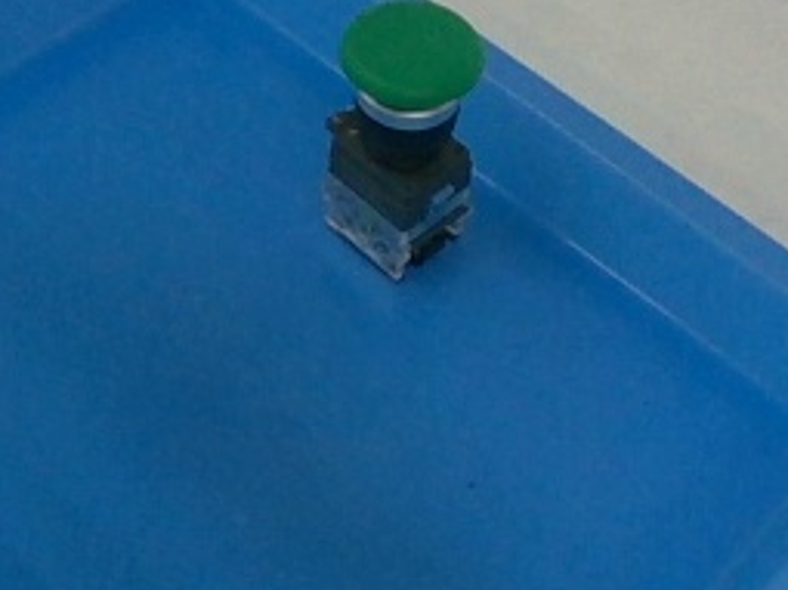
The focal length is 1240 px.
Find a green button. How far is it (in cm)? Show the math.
Pixel: (412, 54)
Opposite edges: (341, 55), (483, 55)
Size in the image = 483 − 341 = 142 px
Real size ≈ 3.7 cm
Depth = focal length × real size / size in the image = 1240 × 3.7 / 142 = 32.3 cm
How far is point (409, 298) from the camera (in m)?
0.373
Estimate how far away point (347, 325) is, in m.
0.367
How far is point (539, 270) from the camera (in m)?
0.383
